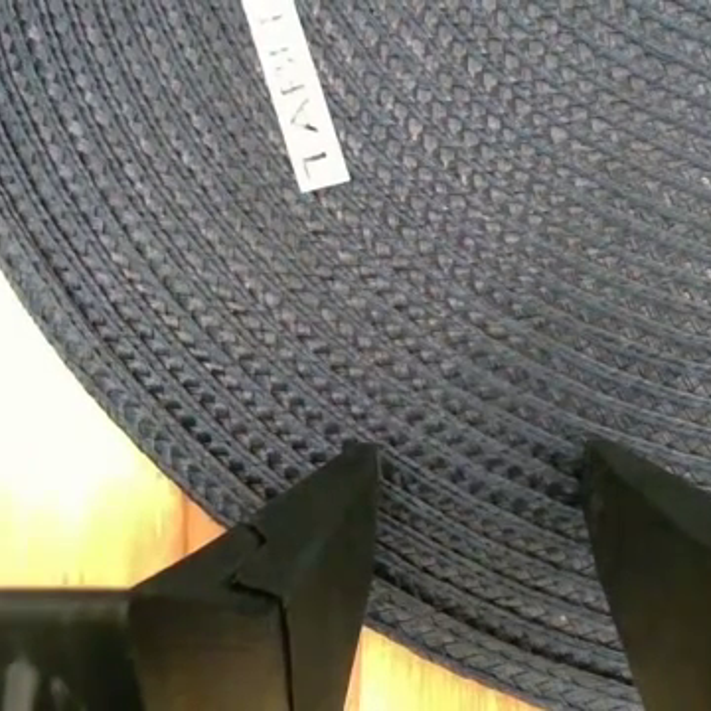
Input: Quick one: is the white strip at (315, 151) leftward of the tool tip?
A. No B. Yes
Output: B
